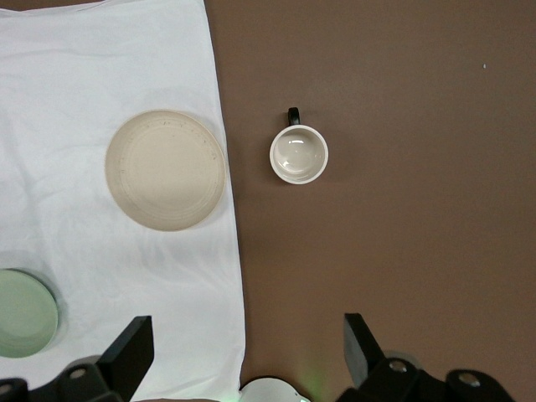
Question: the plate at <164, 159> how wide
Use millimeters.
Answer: About 224 millimeters

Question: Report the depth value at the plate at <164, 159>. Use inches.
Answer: About 24.0 inches

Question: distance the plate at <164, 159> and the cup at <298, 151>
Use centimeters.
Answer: About 25.2 centimeters

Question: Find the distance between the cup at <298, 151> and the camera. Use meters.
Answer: About 0.603 meters

